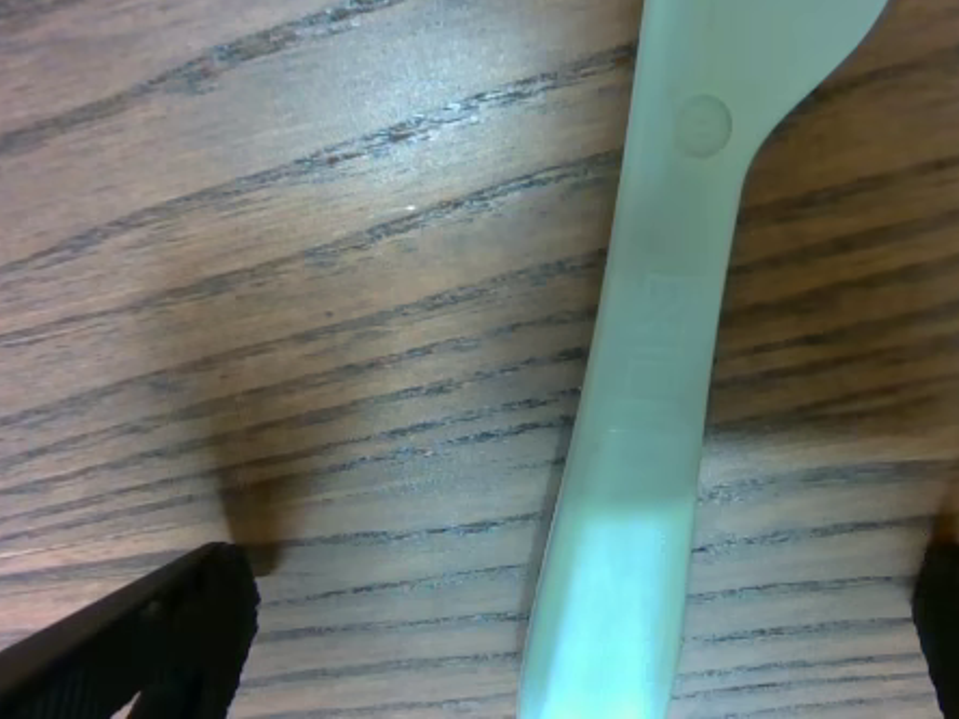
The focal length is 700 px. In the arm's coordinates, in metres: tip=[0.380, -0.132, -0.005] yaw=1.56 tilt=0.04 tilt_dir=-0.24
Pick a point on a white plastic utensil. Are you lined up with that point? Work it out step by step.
White plastic utensil: pixel (761, 7)
Going straight down, the gripper lands at: (573, 584)
Offset right in the image ≈ 0.017 m
Offset up in the image ≈ 0.071 m
Image right, in the arm's axes = (cos(yaw), sin(yaw)) = (cos(1.56), sin(1.56)) = (0.011, 1.000)
Image up, in the arm's axes = (-sin(yaw), cos(yaw)) = (-1.000, 0.011)
Move = offset right * image right + offset up * image up = 0.017 * (0.011, 1.000) + 0.071 * (-1.000, 0.011) = (-0.071, 0.018) m
New position = tip + move = (0.380, -0.132) + (-0.071, 0.018) = (0.309, -0.114) m
Length of the move = sqrt((-0.071)^2 + 0.018^2) = 0.073 m
Lined up (within 0.02 m)? 0.073 >= 0.02, so no
